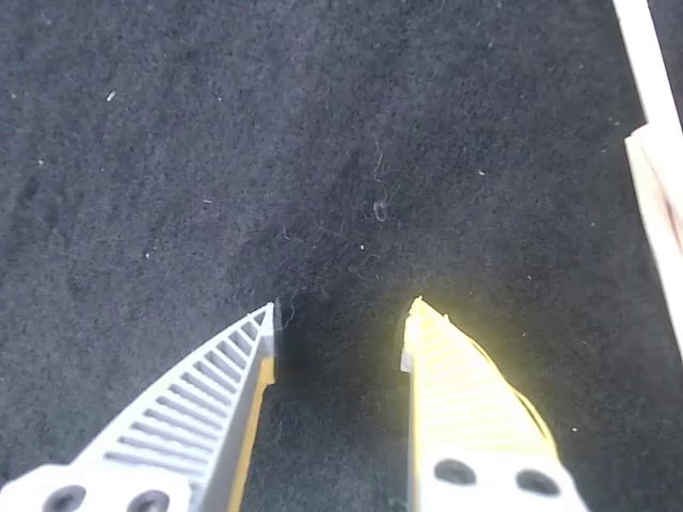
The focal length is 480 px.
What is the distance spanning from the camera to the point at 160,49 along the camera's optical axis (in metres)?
0.145

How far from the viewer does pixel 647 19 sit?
0.130 m

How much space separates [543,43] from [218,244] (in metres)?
0.108

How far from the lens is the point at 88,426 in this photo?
0.144 meters

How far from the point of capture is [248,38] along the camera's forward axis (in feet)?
0.467

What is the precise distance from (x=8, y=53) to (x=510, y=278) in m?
0.167

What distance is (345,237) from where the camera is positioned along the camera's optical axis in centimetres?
13.8

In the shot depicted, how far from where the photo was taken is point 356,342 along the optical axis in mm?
138

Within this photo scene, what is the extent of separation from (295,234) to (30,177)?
0.084 m

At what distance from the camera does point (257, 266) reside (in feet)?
0.462

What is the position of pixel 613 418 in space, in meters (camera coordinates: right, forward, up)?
(0.074, 0.131, -0.044)

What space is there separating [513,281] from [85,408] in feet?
0.427

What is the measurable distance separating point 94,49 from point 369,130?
88mm

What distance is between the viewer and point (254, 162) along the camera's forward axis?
14.1cm

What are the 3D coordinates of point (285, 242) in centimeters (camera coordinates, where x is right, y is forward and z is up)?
(-1.6, 14.0, 0.4)

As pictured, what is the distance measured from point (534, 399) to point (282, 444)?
0.072 meters

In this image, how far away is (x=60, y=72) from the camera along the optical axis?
14.8 centimetres

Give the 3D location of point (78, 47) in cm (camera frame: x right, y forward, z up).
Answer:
(-8.0, 14.7, 6.4)
